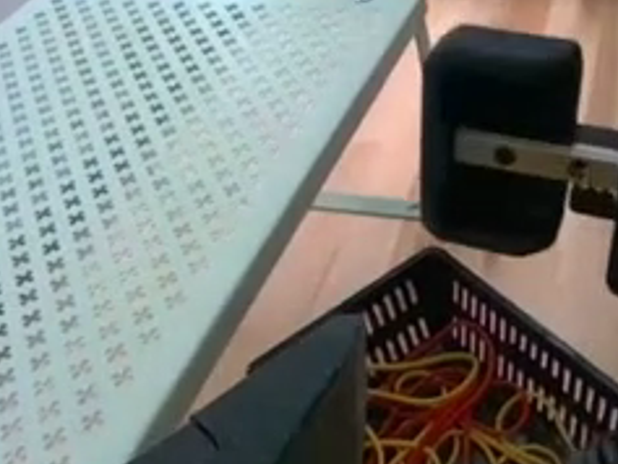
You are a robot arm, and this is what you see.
Query: depth from camera for the point at (x=189, y=376)
I need it in inches. Return JSON.
Result: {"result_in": 10.6}
Query: depth from camera for the point at (x=538, y=345)
I need it in inches. Return JSON.
Result: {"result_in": 14.6}
Query: depth from camera for the point at (x=108, y=126)
I need it in inches. Return JSON.
Result: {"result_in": 15.1}
Query: depth from camera for the point at (x=189, y=126)
I need it in inches. Return JSON.
Result: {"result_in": 14.6}
Query: depth from camera for the point at (x=92, y=110)
I need it in inches. Return JSON.
Result: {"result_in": 15.6}
Query: depth from camera for the point at (x=483, y=131)
I need it in inches. Return JSON.
Result: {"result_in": 8.8}
